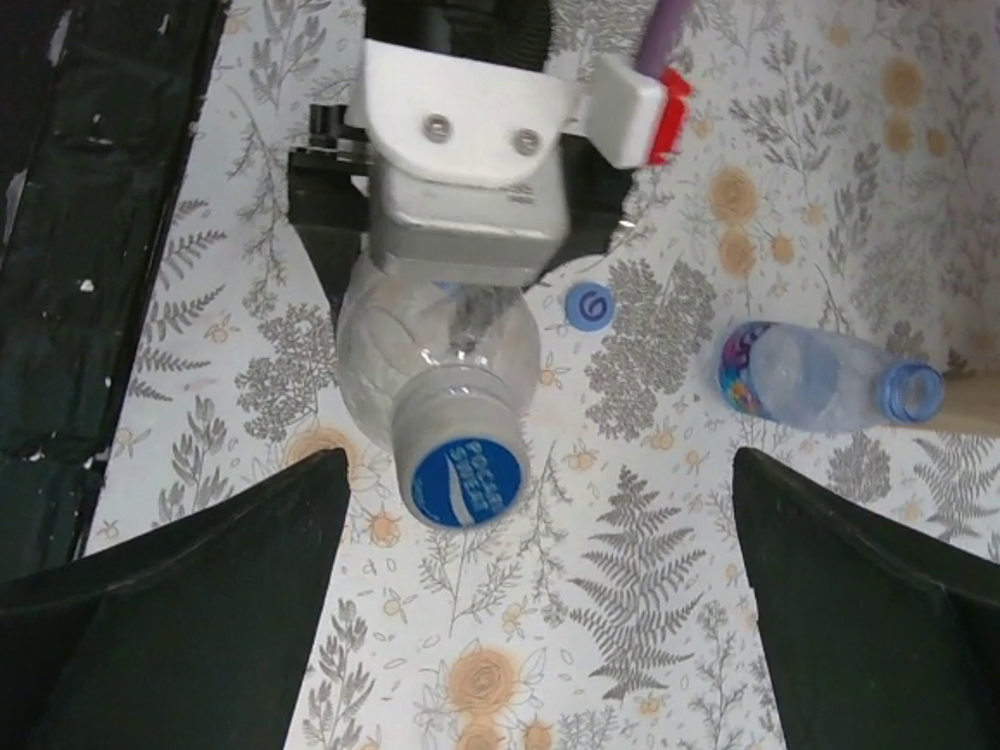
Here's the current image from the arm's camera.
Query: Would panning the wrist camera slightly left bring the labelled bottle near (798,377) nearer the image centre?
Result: no
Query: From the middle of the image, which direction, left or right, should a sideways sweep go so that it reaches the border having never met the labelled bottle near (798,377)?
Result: left
